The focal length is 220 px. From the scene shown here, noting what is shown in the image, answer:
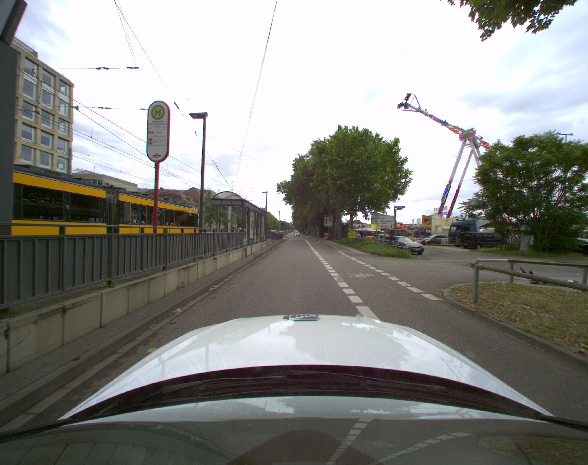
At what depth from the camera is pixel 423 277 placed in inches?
293

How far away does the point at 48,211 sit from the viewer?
9433mm

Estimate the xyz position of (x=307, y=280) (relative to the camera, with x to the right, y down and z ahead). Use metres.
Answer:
(0.30, 1.51, 6.87)

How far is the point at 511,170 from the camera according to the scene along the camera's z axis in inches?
684

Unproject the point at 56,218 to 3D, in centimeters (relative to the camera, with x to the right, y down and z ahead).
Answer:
(-1071, -56, 974)

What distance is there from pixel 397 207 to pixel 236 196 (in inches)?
443

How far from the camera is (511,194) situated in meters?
18.2

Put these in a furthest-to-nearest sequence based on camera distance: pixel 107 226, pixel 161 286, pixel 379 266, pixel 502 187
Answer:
pixel 502 187 > pixel 379 266 > pixel 161 286 > pixel 107 226

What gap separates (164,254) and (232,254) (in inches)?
185

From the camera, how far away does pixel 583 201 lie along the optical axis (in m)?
15.7

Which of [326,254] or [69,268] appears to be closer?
[69,268]

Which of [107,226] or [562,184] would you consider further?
[562,184]

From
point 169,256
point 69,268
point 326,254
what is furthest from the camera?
point 326,254

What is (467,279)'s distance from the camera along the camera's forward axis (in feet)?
24.5

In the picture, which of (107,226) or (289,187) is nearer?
(107,226)

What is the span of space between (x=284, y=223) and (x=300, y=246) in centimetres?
2168

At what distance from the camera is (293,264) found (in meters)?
10.1

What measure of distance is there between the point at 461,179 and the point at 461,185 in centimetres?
193

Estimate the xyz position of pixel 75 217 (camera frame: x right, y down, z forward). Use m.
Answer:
(-10.71, -0.67, 10.58)

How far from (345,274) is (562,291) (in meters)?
5.70

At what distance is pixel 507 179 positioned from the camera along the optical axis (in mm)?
19388

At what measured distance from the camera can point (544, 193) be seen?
18540 millimetres

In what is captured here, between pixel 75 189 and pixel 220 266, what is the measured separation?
895 cm
